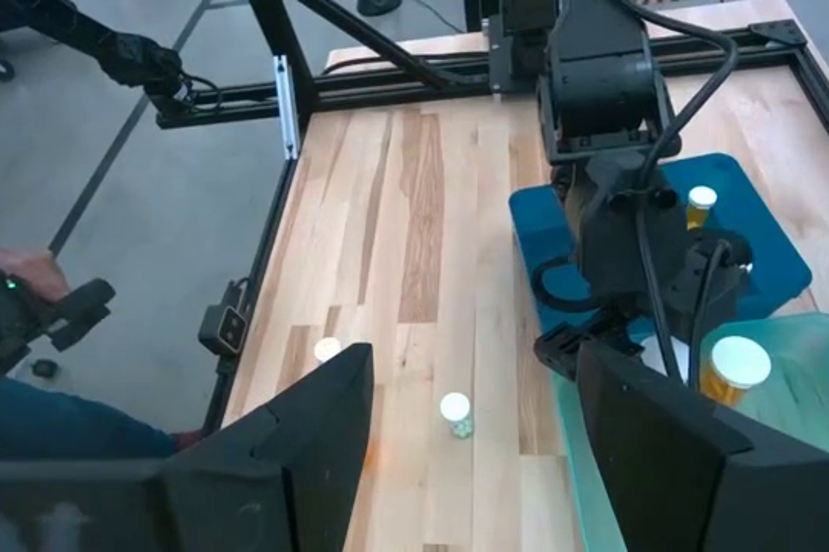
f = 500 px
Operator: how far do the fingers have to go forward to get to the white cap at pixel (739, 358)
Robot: Roughly 0.28 m.
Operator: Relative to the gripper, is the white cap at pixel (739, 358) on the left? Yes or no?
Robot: no
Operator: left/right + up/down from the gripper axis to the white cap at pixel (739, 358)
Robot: 0.26 m right, then 0.15 m down.
